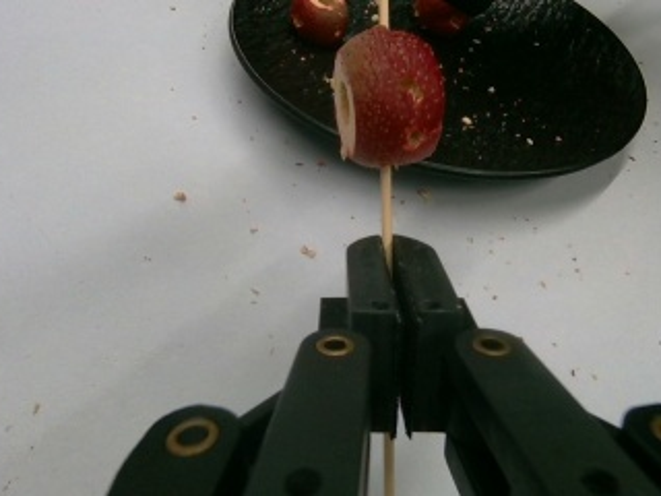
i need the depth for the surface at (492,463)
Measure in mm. 64 millimetres
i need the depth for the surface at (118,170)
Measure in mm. 179 millimetres
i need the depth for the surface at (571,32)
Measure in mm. 252 millimetres
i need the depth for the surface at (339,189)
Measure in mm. 185 millimetres
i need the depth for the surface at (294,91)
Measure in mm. 188 millimetres
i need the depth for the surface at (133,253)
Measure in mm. 158 millimetres
